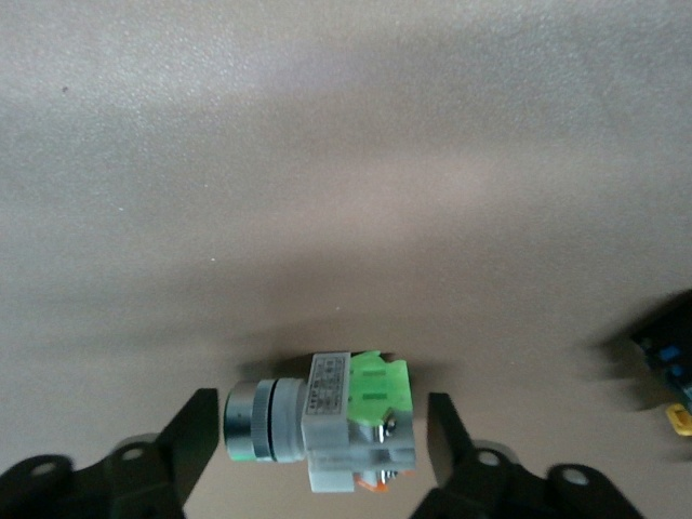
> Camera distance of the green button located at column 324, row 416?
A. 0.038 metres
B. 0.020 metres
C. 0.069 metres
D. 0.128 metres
D
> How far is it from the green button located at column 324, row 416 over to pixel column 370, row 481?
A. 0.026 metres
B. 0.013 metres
A
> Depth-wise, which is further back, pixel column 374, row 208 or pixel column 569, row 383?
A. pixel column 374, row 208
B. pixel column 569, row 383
B
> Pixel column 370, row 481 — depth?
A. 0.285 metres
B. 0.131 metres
B
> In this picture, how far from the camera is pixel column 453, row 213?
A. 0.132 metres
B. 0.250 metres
A
